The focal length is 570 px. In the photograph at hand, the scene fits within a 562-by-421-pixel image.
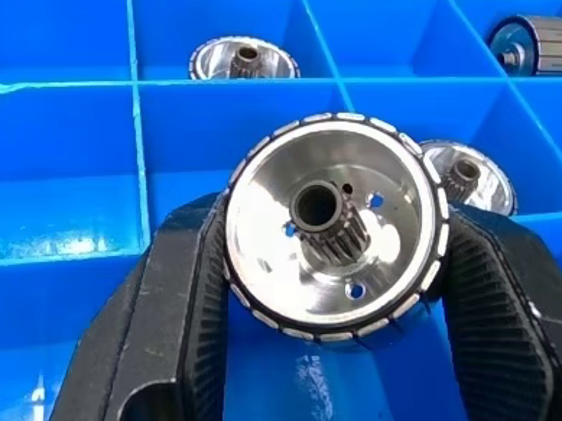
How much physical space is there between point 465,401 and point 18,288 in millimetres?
78

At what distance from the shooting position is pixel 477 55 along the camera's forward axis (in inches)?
6.63

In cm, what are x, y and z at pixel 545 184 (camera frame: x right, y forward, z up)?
(6.8, 14.8, 0.7)

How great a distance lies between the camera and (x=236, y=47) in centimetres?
15.5

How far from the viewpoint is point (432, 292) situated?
8.9cm

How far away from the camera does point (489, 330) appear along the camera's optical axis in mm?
75

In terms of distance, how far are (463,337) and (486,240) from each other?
0.02 m

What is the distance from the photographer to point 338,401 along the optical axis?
126 mm

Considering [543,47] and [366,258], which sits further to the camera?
[543,47]

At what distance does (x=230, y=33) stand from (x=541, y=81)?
0.298 feet

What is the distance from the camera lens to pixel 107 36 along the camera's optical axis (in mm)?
160

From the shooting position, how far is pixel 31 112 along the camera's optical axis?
0.414 feet

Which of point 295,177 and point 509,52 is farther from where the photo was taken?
point 509,52

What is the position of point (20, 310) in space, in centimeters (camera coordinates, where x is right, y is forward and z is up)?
(-5.0, 11.0, -1.9)

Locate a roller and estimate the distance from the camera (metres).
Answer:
(333, 222), 0.082 metres

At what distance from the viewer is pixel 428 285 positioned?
0.08 m

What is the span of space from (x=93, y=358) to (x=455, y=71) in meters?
0.15

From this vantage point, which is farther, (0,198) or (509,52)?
(509,52)
